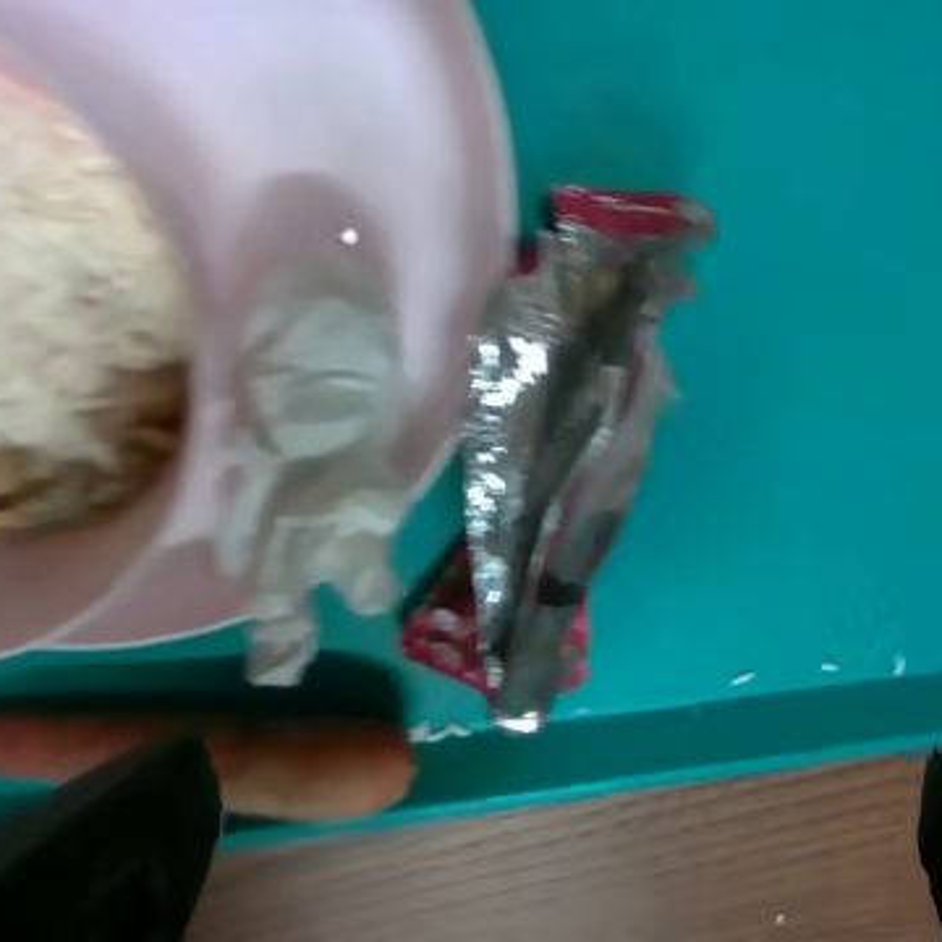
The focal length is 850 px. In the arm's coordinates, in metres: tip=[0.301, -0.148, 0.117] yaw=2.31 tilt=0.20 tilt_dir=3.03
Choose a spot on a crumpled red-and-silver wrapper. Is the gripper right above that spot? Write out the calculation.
Crumpled red-and-silver wrapper: pixel (558, 472)
Where the gripper would land: (503, 499)
Gap right in the image ≈ 0.011 m
Gap up in the image ≈ 0.008 m
Image right, in the arm's axes = (cos(yaw), sin(yaw)) = (cos(2.31), sin(2.31)) = (-0.674, 0.739)
Image up, in the arm's axes = (-sin(yaw), cos(yaw)) = (-0.739, -0.674)
Move = gap right × image right + gap up × image up = 0.011 × (-0.674, 0.739) + 0.008 × (-0.739, -0.674) = (-0.013, 0.003) m
Target = tip + move = (0.301, -0.148) + (-0.013, 0.003) = (0.288, -0.145) m
Length of the move = √((-0.013)² + 0.003²) = 0.013 m
Lined up (within 0.02 m)? 0.013 < 0.02, so yes
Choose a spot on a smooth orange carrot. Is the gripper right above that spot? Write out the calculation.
Smooth orange carrot: pixel (286, 767)
Where the gripper would land: (503, 499)
Gap right in the image ≈ -0.053 m
Gap up in the image ≈ -0.072 m
Image right, in the arm's axes = (cos(yaw), sin(yaw)) = (cos(2.31), sin(2.31)) = (-0.674, 0.739)
Image up, in the arm's axes = (-sin(yaw), cos(yaw)) = (-0.739, -0.674)
Move = gap right × image right + gap up × image up = -0.053 × (-0.674, 0.739) + (-0.072) × (-0.739, -0.674) = (0.089, 0.009) m
Target = tip + move = (0.301, -0.148) + (0.089, 0.009) = (0.390, -0.139) m
Length of the move = √(0.089² + 0.009²) = 0.089 m
Lined up (within 0.02 m)? 0.089 ≥ 0.02, so no
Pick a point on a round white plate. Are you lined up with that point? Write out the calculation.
Round white plate: pixel (260, 108)
Where the gripper would land: (503, 499)
Gap right in the image ≈ -0.047 m
Gap up in the image ≈ 0.078 m
Image right, in the arm's axes = (cos(yaw), sin(yaw)) = (cos(2.31), sin(2.31)) = (-0.674, 0.739)
Image up, in the arm's axes = (-sin(yaw), cos(yaw)) = (-0.739, -0.674)
Move = gap right × image right + gap up × image up = -0.047 × (-0.674, 0.739) + 0.078 × (-0.739, -0.674) = (-0.026, -0.087) m
Target = tip + move = (0.301, -0.148) + (-0.026, -0.087) = (0.275, -0.235) m
Length of the move = √((-0.026)² + (-0.087)²) = 0.091 m
Lined up (within 0.02 m)? 0.091 ≥ 0.02, so no
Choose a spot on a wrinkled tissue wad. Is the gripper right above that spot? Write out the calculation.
Wrinkled tissue wad: pixel (315, 446)
Where the gripper would land: (503, 499)
Gap right in the image ≈ -0.037 m
Gap up in the image ≈ 0.012 m
Image right, in the arm's axes = (cos(yaw), sin(yaw)) = (cos(2.31), sin(2.31)) = (-0.674, 0.739)
Image up, in the arm's axes = (-sin(yaw), cos(yaw)) = (-0.739, -0.674)
Move = gap right × image right + gap up × image up = -0.037 × (-0.674, 0.739) + 0.012 × (-0.739, -0.674) = (0.016, -0.035) m
Target = tip + move = (0.301, -0.148) + (0.016, -0.035) = (0.317, -0.183) m
Length of the move = √(0.016² + (-0.035)²) = 0.038 m
Lined up (within 0.02 m)? 0.038 ≥ 0.02, so no
